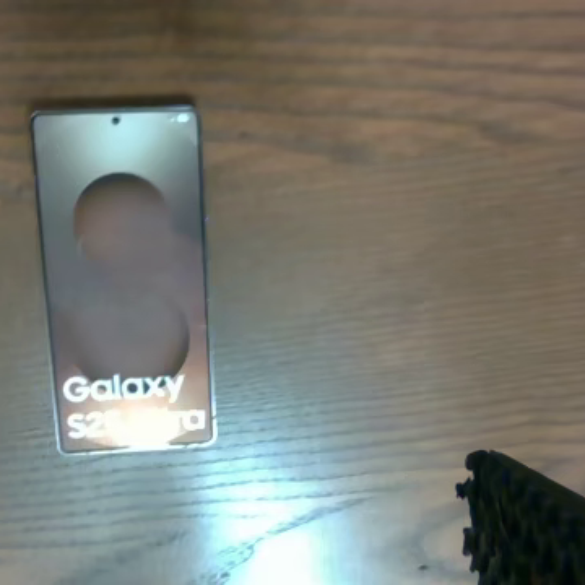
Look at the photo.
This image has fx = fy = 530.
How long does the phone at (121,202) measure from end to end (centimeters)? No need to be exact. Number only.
16
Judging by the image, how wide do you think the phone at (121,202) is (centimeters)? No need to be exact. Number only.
7
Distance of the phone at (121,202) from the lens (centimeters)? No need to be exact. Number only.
24
